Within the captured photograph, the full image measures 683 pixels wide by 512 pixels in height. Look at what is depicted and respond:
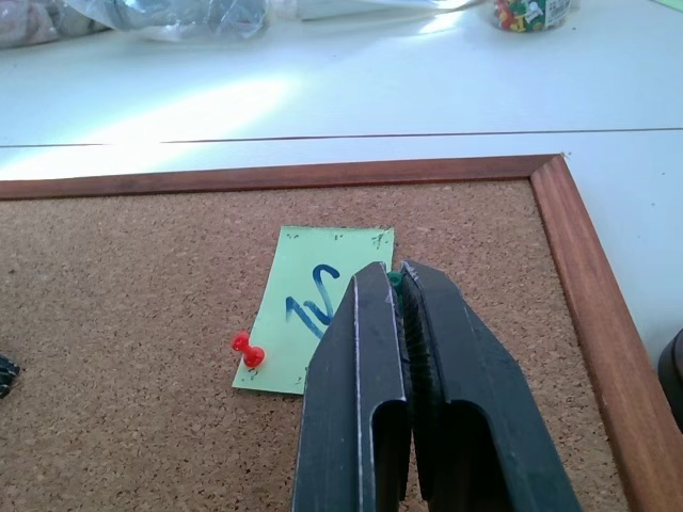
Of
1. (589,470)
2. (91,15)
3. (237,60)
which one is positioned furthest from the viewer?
(91,15)

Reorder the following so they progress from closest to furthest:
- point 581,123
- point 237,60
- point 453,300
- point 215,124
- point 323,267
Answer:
point 453,300
point 323,267
point 581,123
point 215,124
point 237,60

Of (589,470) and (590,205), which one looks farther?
(590,205)

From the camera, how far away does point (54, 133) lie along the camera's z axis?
312 millimetres

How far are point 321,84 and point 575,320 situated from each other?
0.245 meters

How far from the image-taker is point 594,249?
0.529 ft

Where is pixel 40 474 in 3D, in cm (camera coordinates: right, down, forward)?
(-9.4, 7.0, 13.1)

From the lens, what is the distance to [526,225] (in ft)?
0.582

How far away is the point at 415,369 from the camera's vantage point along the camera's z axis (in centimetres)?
7.0

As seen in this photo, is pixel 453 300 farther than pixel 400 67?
No

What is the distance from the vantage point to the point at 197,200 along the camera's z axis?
0.723 feet

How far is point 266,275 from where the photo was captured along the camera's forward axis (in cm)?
17.7

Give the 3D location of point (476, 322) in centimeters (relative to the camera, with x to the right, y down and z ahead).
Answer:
(2.4, 1.2, 7.2)

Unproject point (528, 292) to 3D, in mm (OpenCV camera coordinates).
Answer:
(71, 14, 154)

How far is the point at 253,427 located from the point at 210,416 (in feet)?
0.051

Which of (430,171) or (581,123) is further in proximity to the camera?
(581,123)

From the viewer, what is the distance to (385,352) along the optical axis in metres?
0.065

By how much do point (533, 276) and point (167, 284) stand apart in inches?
5.89

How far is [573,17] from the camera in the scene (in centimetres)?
33.9

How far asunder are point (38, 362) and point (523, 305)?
18.5cm

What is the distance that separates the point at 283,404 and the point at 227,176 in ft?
0.444

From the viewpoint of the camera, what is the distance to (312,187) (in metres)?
0.215

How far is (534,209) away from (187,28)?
1.285 feet
